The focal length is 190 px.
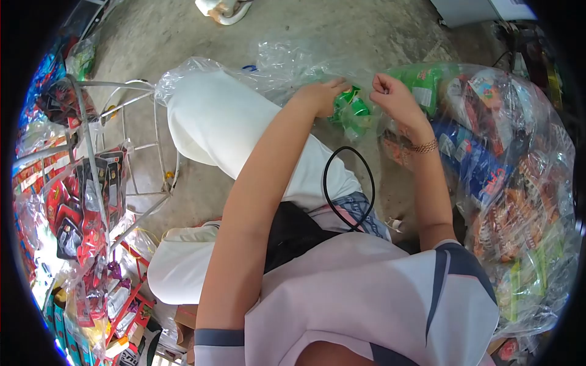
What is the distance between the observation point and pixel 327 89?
335 mm

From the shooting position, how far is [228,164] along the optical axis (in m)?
0.316

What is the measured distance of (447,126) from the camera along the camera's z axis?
337mm

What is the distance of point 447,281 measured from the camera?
11.5 cm

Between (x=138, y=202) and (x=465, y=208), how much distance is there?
4.535 ft

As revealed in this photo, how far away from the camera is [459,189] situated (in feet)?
1.030

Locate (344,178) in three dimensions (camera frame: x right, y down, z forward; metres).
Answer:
(0.085, -0.016, 0.365)

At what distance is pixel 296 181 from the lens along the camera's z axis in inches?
12.87

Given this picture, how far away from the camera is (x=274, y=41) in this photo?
56.3 cm

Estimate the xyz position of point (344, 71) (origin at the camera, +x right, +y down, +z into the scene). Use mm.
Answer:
(98, -263, 361)

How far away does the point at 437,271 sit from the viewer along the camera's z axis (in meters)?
0.128

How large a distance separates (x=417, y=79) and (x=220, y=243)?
1.945 feet

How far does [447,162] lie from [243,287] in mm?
483

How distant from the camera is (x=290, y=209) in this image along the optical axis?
355 mm

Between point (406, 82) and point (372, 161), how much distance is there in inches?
15.32

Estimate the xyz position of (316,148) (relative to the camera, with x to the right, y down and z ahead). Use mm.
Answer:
(29, -73, 350)
